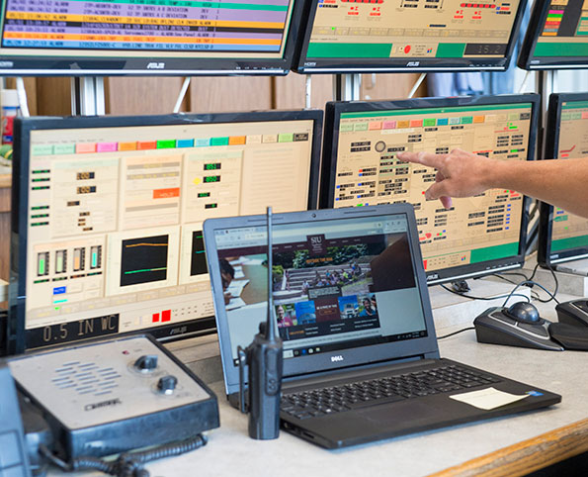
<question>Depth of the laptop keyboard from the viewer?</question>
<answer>1.74 m.</answer>
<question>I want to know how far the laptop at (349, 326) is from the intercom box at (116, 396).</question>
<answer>0.38 m.</answer>
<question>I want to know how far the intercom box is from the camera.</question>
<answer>1.59 m.</answer>
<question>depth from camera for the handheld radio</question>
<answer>1.59 m.</answer>
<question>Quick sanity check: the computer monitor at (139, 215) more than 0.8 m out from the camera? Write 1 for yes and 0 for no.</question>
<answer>1</answer>
